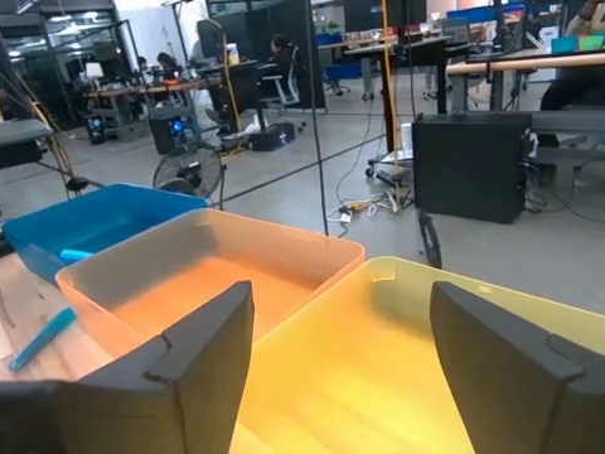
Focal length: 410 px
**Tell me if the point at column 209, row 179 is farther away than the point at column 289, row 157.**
No

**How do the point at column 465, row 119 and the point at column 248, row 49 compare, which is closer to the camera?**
The point at column 465, row 119

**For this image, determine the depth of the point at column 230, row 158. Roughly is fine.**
4.9 m

